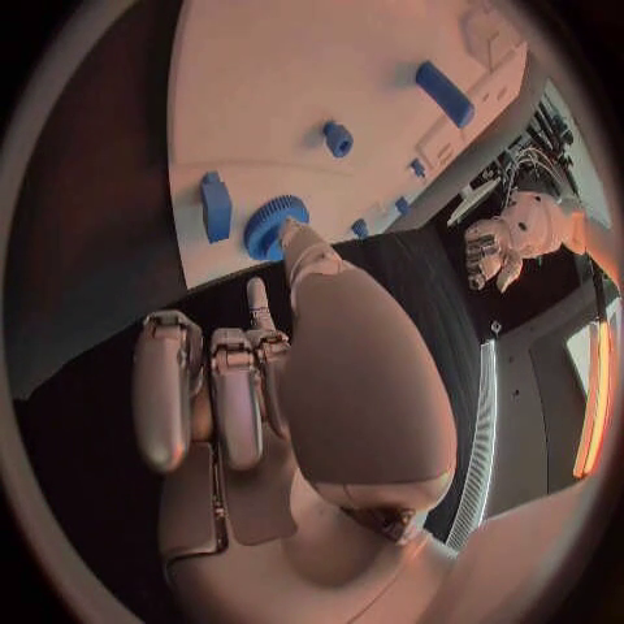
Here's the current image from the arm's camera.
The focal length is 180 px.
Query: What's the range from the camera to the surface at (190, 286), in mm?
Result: roughly 141 millimetres
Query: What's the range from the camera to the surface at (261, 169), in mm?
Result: roughly 90 millimetres
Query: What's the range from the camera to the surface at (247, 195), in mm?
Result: roughly 101 millimetres
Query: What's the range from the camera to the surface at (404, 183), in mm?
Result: roughly 210 millimetres
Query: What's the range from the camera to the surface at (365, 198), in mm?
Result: roughly 193 millimetres
